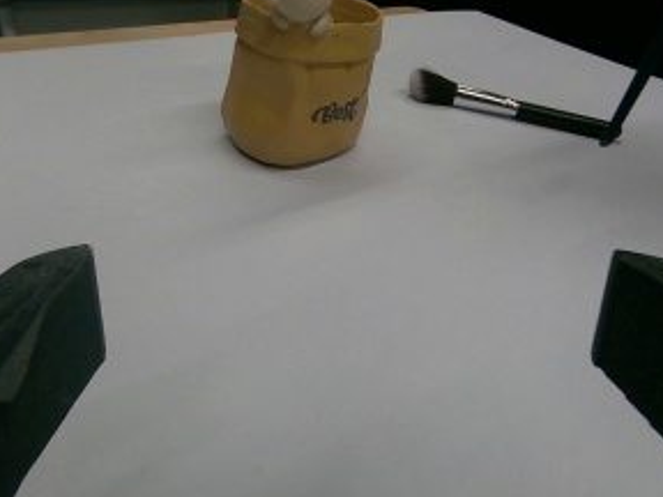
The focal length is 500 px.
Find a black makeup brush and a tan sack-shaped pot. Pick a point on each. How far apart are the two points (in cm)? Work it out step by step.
Black makeup brush: at (433, 90), depth ≈ 36.6 cm
Tan sack-shaped pot: at (295, 100), depth ≈ 25.2 cm
Offset across the image ≈ 10.8 cm
Depth offset = 36.6 - 25.2 = 11.4 cm
Distance = sqrt(offset across the image^2 + depth offset^2) = sqrt(10.8^2 + 11.4^2) = 15.7 cm
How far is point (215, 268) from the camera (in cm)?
21.0
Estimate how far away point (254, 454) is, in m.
0.148
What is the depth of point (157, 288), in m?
0.197
